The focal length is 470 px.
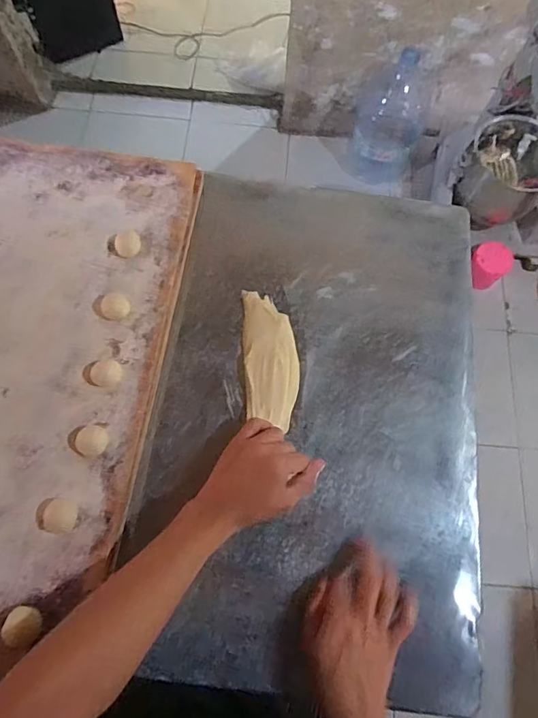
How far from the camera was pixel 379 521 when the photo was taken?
53.5 cm

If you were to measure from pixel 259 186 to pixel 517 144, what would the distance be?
1238 millimetres

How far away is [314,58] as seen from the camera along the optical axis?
1.65 m

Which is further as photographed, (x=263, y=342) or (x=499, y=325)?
(x=499, y=325)

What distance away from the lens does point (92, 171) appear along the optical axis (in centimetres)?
62.4

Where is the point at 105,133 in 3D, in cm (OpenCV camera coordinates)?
(-66.5, -91.6, 192.7)

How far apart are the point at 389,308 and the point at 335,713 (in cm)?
44.8

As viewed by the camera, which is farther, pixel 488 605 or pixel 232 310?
pixel 488 605

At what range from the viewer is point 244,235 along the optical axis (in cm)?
69.2

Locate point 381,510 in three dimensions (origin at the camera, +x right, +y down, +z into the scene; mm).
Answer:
(127, 172, 539)

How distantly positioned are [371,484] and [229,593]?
197 mm

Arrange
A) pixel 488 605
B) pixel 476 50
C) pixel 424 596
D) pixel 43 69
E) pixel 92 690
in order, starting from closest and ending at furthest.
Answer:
pixel 92 690 < pixel 424 596 < pixel 488 605 < pixel 476 50 < pixel 43 69

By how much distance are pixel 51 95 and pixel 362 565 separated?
2.17m

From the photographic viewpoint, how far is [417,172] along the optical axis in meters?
1.83

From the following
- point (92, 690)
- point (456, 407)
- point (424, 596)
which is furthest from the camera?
point (456, 407)

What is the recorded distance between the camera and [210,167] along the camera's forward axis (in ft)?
6.31

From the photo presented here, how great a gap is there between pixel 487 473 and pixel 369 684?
1.27m

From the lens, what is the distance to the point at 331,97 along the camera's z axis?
1.78 meters

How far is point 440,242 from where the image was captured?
0.68 meters

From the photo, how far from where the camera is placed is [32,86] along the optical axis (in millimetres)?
1852

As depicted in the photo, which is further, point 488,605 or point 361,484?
point 488,605

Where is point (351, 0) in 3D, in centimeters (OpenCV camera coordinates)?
(25.6, -111.8, 148.0)

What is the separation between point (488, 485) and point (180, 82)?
6.481 feet
